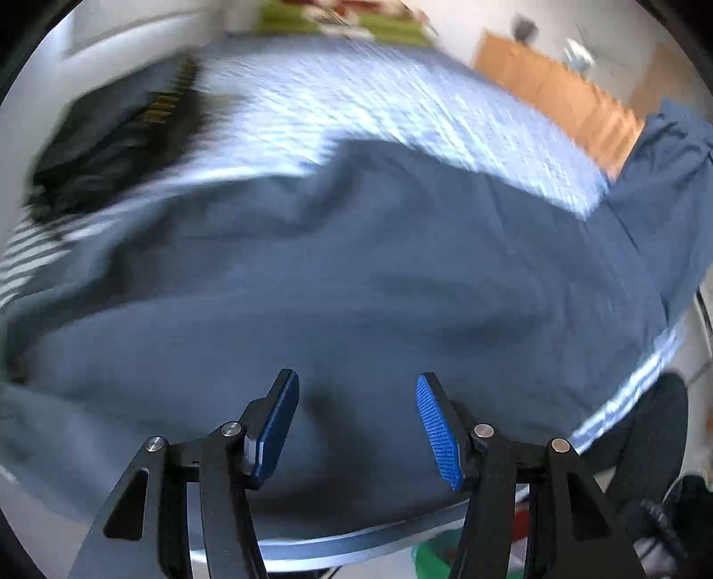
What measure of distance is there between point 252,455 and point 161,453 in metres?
0.028

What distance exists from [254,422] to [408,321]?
0.121m

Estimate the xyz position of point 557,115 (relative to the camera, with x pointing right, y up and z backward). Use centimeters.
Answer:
(75.1, 70.1, -66.7)

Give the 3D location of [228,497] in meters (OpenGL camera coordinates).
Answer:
(-0.029, -0.043, -0.044)

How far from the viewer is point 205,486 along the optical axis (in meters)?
0.046

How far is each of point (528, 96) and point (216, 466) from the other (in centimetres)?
135.5

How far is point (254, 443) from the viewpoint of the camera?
6.5cm

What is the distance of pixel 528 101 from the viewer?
76.7cm

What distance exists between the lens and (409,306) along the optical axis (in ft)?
0.589

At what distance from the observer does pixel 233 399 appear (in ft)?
0.433

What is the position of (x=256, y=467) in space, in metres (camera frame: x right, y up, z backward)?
(-0.027, -0.044, -0.060)

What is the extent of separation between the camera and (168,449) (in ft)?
0.189

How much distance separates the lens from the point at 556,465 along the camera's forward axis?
0.166 ft

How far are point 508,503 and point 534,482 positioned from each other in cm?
2.5

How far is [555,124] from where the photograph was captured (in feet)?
2.271

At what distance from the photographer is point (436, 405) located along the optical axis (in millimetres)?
89

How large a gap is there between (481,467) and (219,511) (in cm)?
6.5
